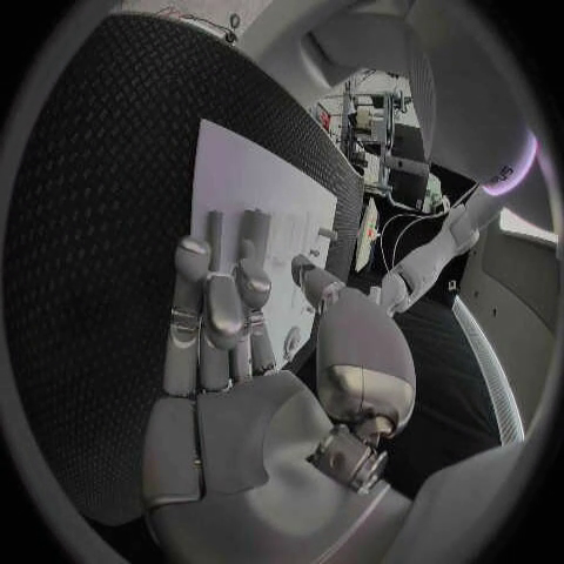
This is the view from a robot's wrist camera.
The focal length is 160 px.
**Question:** Estimate the extra distance from the camera to pixel (408, 190) compared with pixel (280, 206). I need it in metres. Round it. Answer in a sentence.
**Answer:** The distance from the camera to pixel (408, 190) exceeds that to pixel (280, 206) by 0.67 m.

**Question:** Of pixel (188, 122) and pixel (272, 323), which sits deeper in the scene? Answer in a sentence.
**Answer:** When pixel (188, 122) and pixel (272, 323) are compared by camera distance, the farther is pixel (272, 323).

**Question:** Where along the depth axis is pixel (210, 150), counting from the camera in metres? Round it. Answer in a sentence.
**Answer:** The distance between the lens and pixel (210, 150) is 0.13 m.

**Question:** Looking at this photo, what's the depth of pixel (413, 335) in metres? Round it. Answer in a sentence.
**Answer:** Pixel (413, 335) has a depth from the camera of 1.28 m.

**Question:** depth of pixel (420, 281)
I need it in metres. Round it. Answer in a sentence.
**Answer:** The photo places pixel (420, 281) at a depth of 0.36 m.

**Question:** Between pixel (210, 150) and pixel (413, 335), what's the distance in metres? Round it. Answer in a sentence.
**Answer:** A straight line from pixel (210, 150) to pixel (413, 335) would be 1.97 m long.

**Question:** Straight-line distance, pixel (420, 281) to pixel (408, 190) in metres? Round it. Answer in a sentence.
**Answer:** From pixel (420, 281) to pixel (408, 190) it is 0.96 m.

